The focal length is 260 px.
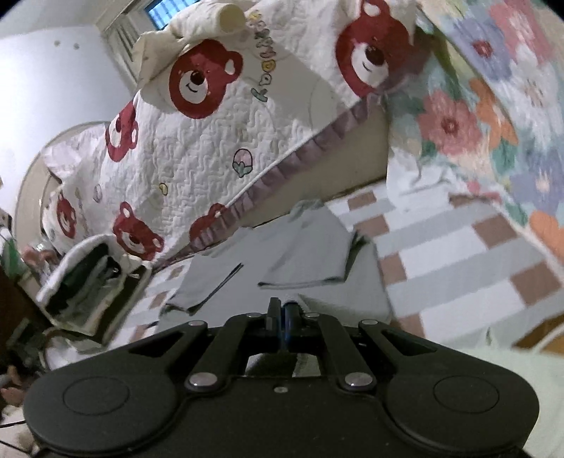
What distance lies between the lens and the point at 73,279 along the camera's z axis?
22.47 inches

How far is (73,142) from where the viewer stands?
1376 millimetres

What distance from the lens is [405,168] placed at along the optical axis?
55.1cm

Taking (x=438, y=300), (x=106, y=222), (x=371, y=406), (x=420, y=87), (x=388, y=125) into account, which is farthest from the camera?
(x=106, y=222)

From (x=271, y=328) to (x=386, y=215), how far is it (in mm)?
462

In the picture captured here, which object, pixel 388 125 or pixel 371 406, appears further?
pixel 388 125

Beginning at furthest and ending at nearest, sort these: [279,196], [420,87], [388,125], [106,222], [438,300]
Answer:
[106,222] → [279,196] → [388,125] → [420,87] → [438,300]

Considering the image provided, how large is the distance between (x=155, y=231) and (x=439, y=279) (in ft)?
2.86

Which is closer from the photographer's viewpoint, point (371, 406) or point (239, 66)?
point (371, 406)

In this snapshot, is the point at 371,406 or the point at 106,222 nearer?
the point at 371,406

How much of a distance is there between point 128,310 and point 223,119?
67.8cm

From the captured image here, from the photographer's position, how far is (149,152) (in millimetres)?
708

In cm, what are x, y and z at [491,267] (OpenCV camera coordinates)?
(28.3, 3.4, 26.2)

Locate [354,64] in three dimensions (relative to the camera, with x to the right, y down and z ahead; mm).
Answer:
(166, -394, 460)

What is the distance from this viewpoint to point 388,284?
1.154 feet

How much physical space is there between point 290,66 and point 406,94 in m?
0.28

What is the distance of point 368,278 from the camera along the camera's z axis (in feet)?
1.26

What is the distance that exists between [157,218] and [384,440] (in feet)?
3.02

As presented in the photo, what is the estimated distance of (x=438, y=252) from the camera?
0.34 m

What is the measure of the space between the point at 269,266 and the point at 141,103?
65.1 centimetres

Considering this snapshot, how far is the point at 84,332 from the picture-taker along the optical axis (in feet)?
1.92

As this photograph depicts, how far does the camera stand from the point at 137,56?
19.95 inches

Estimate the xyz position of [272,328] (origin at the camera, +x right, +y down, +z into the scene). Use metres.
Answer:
(-0.003, 0.034, 0.099)
